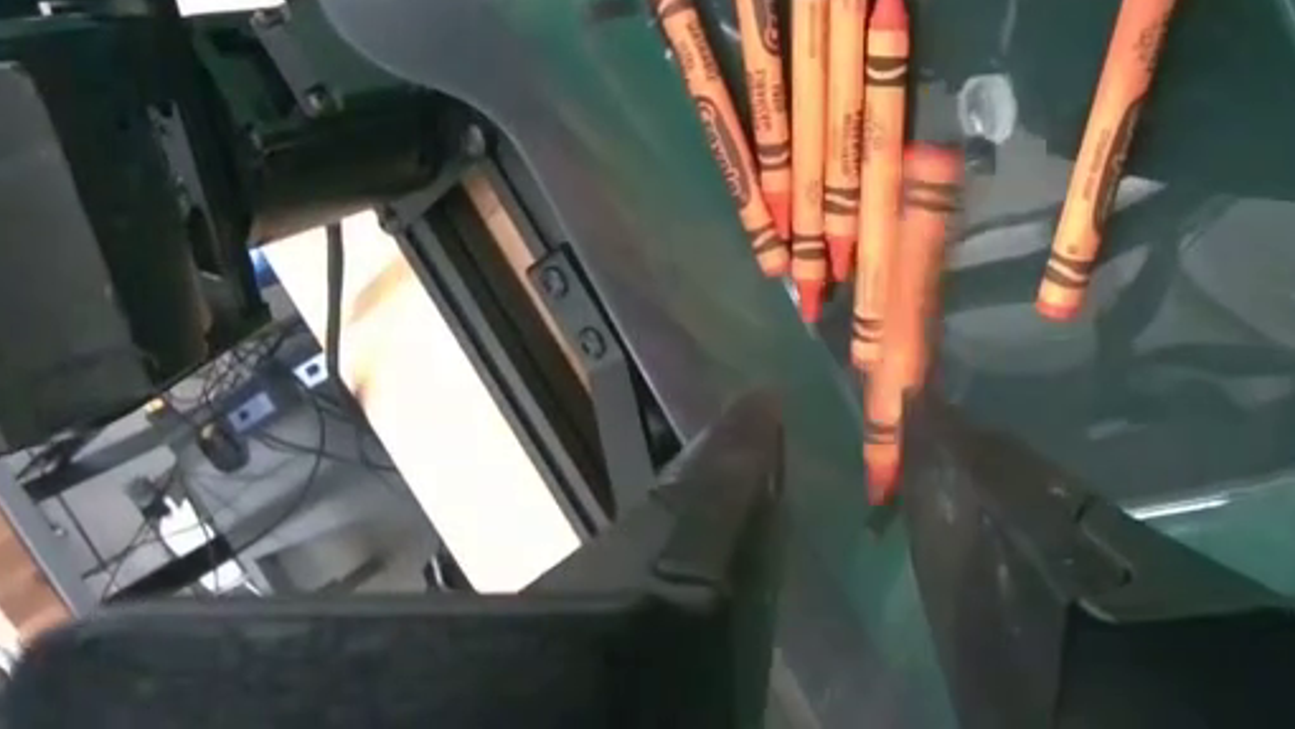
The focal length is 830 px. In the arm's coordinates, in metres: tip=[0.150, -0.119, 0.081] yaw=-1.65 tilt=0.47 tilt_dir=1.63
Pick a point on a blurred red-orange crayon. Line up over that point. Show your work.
Blurred red-orange crayon: pixel (917, 285)
Spot straight below the gripper: (997, 220)
Error right in the image: about -0.017 m
Error up in the image: about -0.017 m
Image right, in the arm's axes = (cos(yaw), sin(yaw)) = (cos(-1.65), sin(-1.65)) = (-0.079, -0.997)
Image up, in the arm's axes = (-sin(yaw), cos(yaw)) = (0.997, -0.079)
Move = error right * image right + error up * image up = -0.017 * (-0.079, -0.997) + (-0.017) * (0.997, -0.079) = (-0.016, 0.018) m
Target = tip + move = (0.150, -0.119) + (-0.016, 0.018) = (0.134, -0.101) m
Length of the move = sqrt((-0.016)^2 + 0.018^2) = 0.024 m
Already lined up (within 0.02 m)? 0.024 >= 0.02, so no
